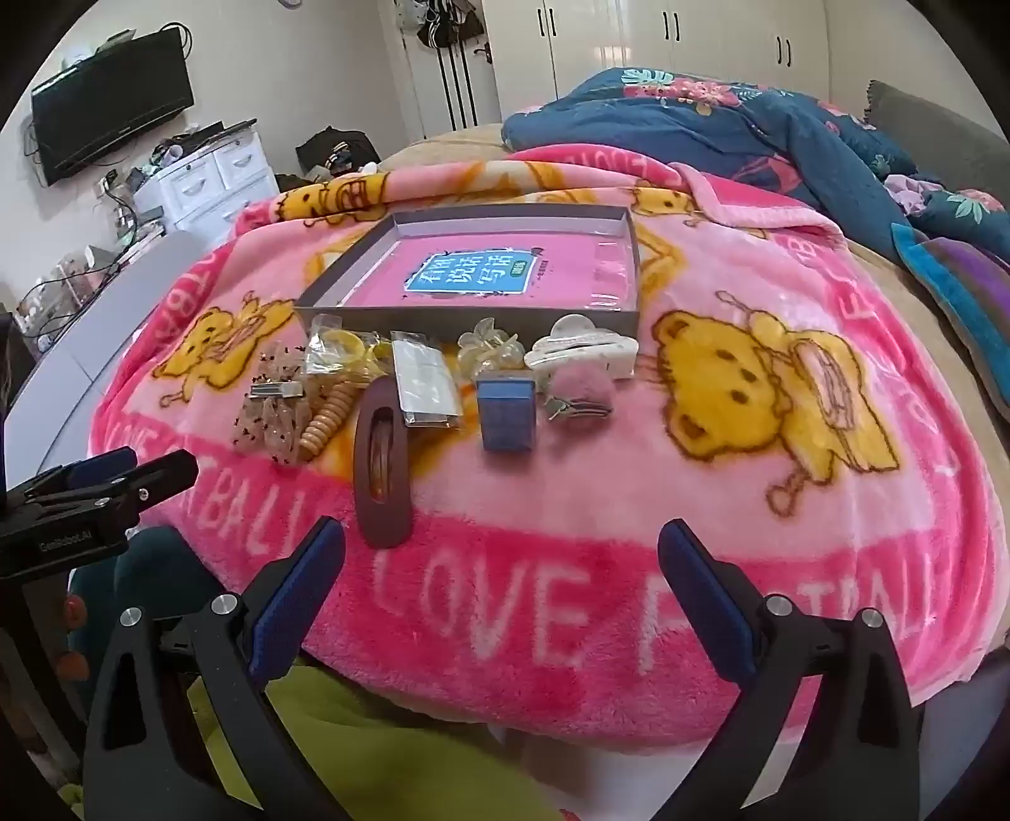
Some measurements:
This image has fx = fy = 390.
Within the frame, could more equal-width items be lined up side by side to the right of the sheer bow clip located at [275, 405] than to its left? Answer: Yes.
From the camera's view, is the claim 'the pink fuzzy clip located at [581, 395] is not right of the brown oval clip located at [382, 468]' mistaken? Answer: Yes.
Turn this picture upside down. Is the pink fuzzy clip located at [581, 395] then on the right or left of the brown oval clip located at [382, 468]? Answer: Left.
Which side edge of the image is the sheer bow clip located at [275, 405] close to, right or left? Answer: Left.
